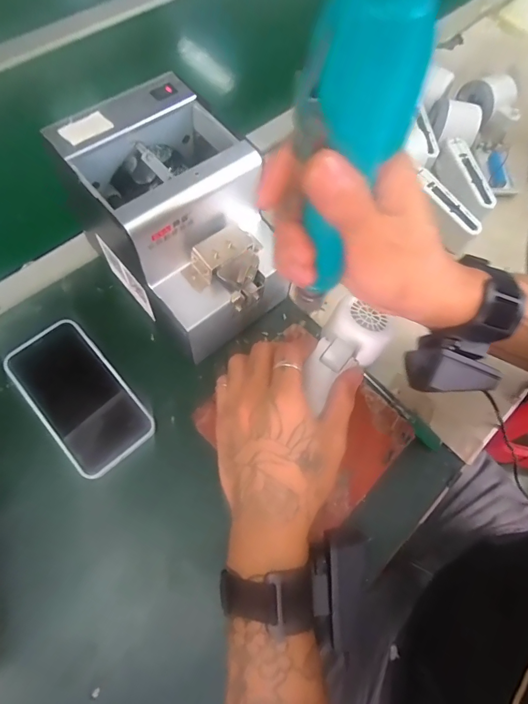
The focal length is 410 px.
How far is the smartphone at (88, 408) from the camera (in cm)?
37.5
